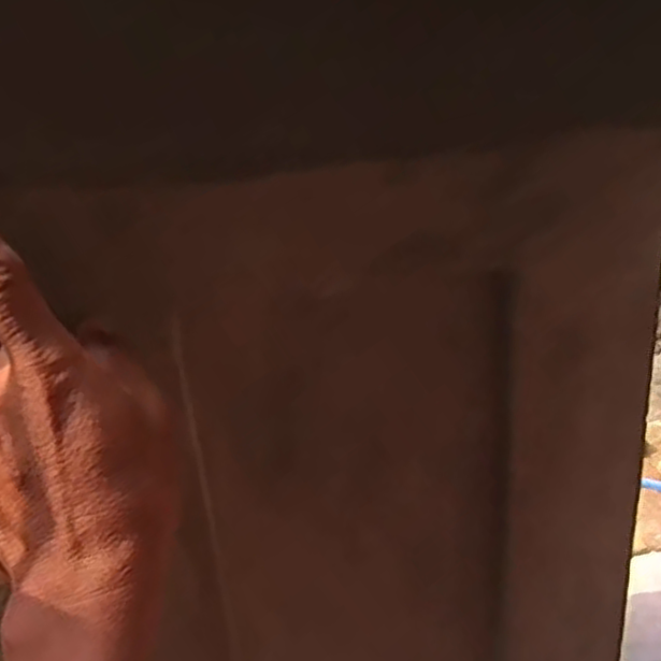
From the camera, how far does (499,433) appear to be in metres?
0.410

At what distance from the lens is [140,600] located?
26.8cm

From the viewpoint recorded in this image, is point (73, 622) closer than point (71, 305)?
Yes

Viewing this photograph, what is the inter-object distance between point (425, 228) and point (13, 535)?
22.1 centimetres

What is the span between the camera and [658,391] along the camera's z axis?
184.9cm

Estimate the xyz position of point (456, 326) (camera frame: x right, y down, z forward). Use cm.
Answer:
(6.8, -0.2, 38.0)

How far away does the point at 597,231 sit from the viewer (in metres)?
0.368

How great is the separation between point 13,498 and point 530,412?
26.7cm

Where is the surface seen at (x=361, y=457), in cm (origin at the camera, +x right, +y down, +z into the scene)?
(1.9, 7.2, 40.9)

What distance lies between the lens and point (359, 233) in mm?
353

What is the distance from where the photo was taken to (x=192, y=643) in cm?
42.7

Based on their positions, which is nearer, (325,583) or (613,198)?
(613,198)

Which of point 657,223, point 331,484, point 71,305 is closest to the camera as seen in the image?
point 71,305

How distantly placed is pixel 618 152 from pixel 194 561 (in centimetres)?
31.5

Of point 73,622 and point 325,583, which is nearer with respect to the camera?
point 73,622

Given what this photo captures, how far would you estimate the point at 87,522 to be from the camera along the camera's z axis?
0.271m

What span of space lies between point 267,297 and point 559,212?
0.508ft

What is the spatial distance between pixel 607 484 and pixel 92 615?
1.008 ft

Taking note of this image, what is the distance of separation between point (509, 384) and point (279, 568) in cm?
17.5

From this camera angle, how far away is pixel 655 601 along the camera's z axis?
0.976 meters

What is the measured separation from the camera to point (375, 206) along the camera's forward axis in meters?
0.350

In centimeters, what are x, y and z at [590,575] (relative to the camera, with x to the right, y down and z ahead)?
(17.4, 16.4, 46.3)

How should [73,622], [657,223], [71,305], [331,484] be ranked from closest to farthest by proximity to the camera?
1. [73,622]
2. [71,305]
3. [657,223]
4. [331,484]
